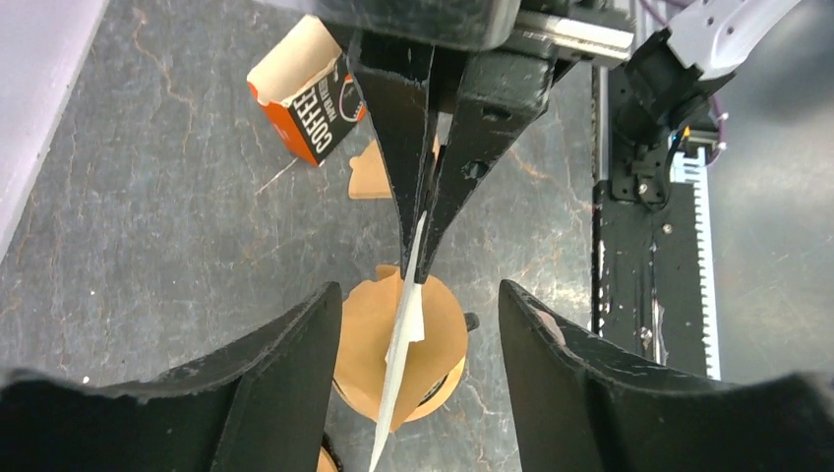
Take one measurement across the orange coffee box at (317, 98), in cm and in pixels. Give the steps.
Real size ≈ 13.5 cm
Opposite edges: (270, 51), (350, 131)
Size in the image = √((350 − 270)² + (131 − 51)²) = 113 px
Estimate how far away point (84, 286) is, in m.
0.497
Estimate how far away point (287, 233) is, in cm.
51.0
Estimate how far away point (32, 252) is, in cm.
51.2
